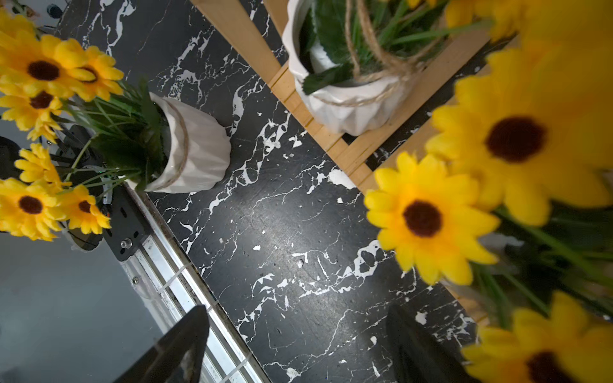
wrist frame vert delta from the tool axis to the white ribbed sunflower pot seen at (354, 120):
64 millimetres up
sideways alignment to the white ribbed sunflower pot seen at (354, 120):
39 millimetres right
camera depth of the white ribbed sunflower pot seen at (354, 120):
152 millimetres
